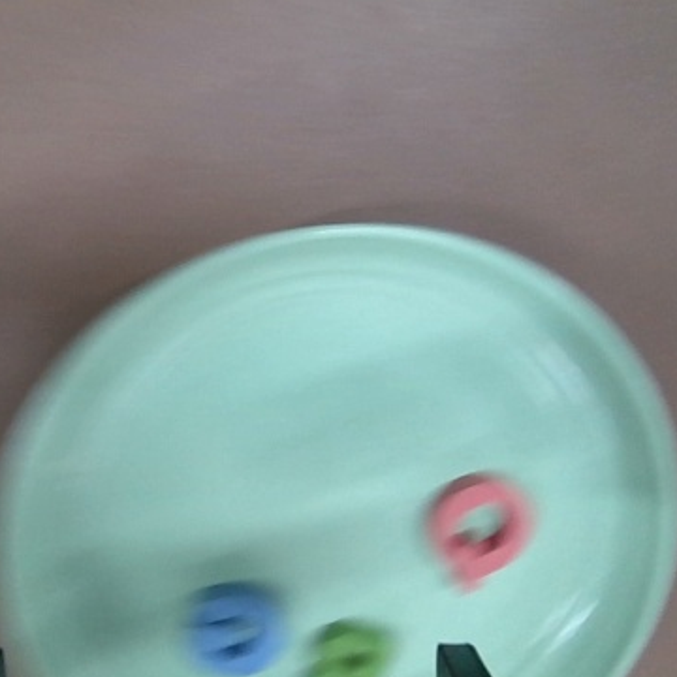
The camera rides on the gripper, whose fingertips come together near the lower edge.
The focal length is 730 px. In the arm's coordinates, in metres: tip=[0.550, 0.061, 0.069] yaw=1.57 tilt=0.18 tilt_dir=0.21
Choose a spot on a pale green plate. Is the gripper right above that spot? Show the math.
Pale green plate: pixel (262, 422)
Spot straight below the gripper: (224, 519)
Error right in the picture ≈ 0.013 m
Error up in the picture ≈ 0.032 m
Picture right, in the arm's axes = (cos(yaw), sin(yaw)) = (cos(1.57), sin(1.57)) = (0.001, 1.000)
Picture up, in the arm's axes = (-sin(yaw), cos(yaw)) = (-1.000, 0.001)
Move = error right × picture right + error up × picture up = 0.013 × (0.001, 1.000) + 0.032 × (-1.000, 0.001) = (-0.032, 0.013) m
New position = tip + move = (0.550, 0.061) + (-0.032, 0.013) = (0.518, 0.074) m
Length of the move = √((-0.032)² + 0.013²) = 0.035 m
Lined up (within 0.02 m)? 0.035 ≥ 0.02, so no
